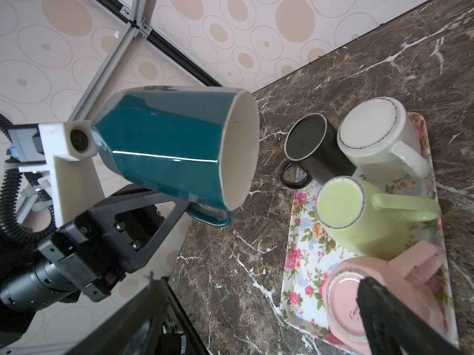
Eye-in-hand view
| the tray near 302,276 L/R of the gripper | right |
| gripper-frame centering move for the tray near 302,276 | right: 6.3cm, then down: 19.6cm |
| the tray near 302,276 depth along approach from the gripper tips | 16.2cm |
